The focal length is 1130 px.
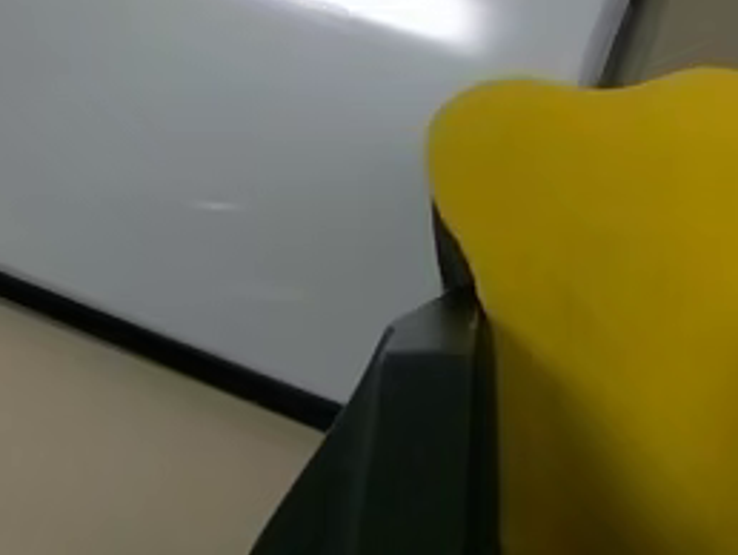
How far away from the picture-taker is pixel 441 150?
0.10 m

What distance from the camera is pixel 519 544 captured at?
84mm

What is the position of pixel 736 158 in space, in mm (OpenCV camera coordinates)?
(31, -10, 94)

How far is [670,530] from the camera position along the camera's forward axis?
0.08 m

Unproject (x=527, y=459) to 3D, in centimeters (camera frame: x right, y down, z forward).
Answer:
(1.2, 1.4, 8.6)

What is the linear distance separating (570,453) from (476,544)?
0.02m

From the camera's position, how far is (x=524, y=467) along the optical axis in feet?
0.28

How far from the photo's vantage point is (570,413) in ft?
0.28

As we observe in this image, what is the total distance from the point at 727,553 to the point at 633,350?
1.7cm

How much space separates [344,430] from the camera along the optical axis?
3.00 inches

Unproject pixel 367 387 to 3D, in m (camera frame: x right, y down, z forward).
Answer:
(0.000, 0.008, 0.080)

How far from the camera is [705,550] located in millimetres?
81

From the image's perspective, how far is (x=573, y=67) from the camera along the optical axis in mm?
136

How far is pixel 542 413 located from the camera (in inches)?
3.41
